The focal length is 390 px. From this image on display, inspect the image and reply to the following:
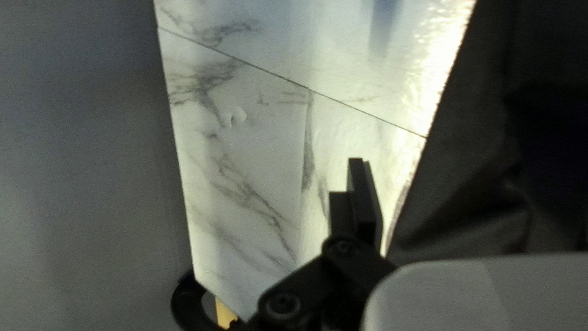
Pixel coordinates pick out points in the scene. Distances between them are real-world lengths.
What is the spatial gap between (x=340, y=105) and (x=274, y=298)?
0.494ft

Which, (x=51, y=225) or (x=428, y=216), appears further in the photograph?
(x=51, y=225)

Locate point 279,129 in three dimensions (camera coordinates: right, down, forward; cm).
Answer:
(-1.0, -2.5, 26.8)

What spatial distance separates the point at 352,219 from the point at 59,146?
292 millimetres

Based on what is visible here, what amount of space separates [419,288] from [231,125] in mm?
250

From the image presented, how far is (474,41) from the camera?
0.501 ft

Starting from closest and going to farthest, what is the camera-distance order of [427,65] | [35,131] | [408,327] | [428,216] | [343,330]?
1. [408,327]
2. [343,330]
3. [427,65]
4. [428,216]
5. [35,131]

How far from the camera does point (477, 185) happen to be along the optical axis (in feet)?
0.58

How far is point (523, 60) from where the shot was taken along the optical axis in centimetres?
14.3

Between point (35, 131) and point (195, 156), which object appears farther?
point (195, 156)

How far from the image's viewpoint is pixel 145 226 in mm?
415

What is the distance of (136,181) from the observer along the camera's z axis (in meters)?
0.38

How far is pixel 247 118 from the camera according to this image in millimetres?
286

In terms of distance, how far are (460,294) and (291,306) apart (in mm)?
39

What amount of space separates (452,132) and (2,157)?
1.013ft

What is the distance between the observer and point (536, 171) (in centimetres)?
15.5

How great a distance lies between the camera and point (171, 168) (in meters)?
0.40

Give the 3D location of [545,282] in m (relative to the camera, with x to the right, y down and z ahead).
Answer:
(0.047, 0.022, 0.069)

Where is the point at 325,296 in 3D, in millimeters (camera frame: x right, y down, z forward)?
(8, 32, 94)

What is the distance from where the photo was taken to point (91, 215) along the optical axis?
0.36 metres

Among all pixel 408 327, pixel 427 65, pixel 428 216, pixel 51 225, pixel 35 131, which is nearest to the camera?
pixel 408 327

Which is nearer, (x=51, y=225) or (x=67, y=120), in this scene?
(x=67, y=120)

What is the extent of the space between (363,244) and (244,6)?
0.19 meters
